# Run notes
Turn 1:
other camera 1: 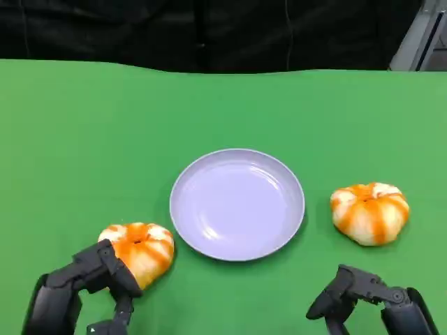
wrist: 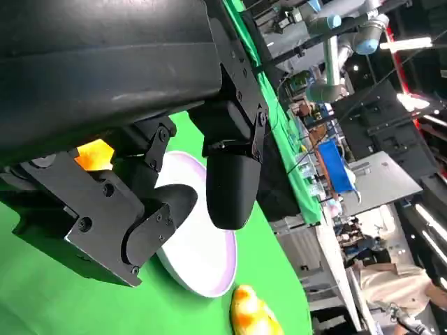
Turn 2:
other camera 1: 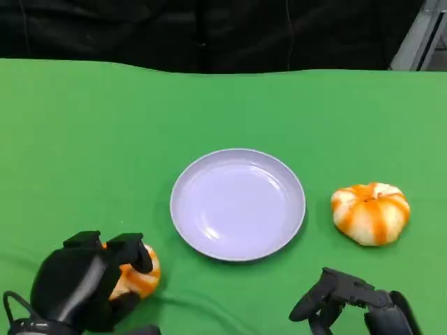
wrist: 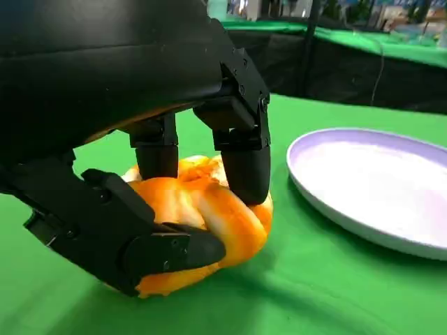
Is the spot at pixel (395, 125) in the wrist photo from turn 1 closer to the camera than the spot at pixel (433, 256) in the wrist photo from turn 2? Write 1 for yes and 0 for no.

0

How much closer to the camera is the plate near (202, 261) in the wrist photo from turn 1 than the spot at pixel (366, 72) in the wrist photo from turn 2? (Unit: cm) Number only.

51

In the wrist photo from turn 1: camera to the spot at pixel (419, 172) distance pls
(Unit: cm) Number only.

209

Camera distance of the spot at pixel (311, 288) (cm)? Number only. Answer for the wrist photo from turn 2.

16

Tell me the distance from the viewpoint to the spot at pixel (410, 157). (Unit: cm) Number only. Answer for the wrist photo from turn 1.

213

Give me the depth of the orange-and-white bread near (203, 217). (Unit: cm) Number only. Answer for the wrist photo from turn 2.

12

